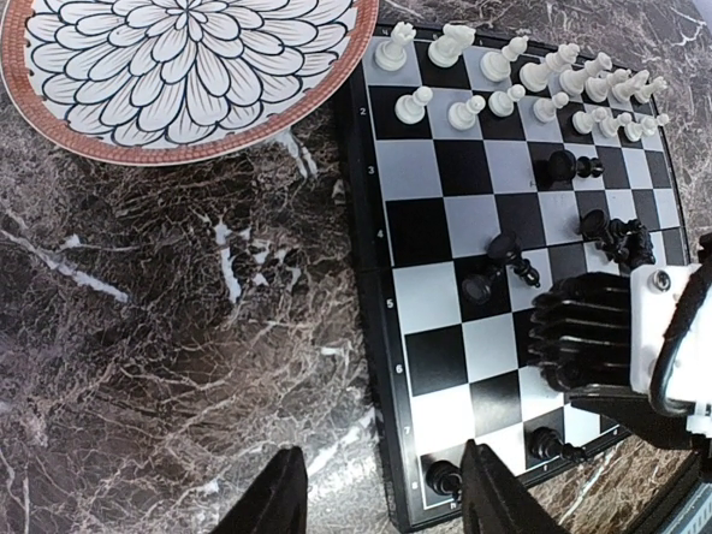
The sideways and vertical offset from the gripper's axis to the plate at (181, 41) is 11 cm left and 11 cm up.
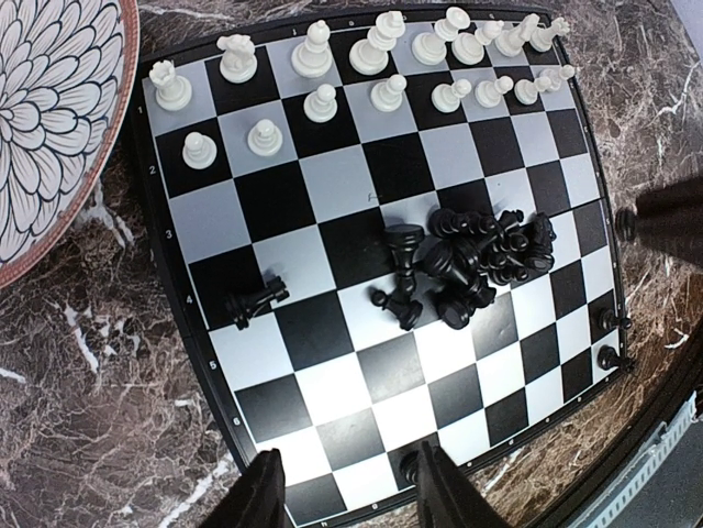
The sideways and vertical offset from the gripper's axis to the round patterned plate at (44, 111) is 16 cm left and 10 cm up.
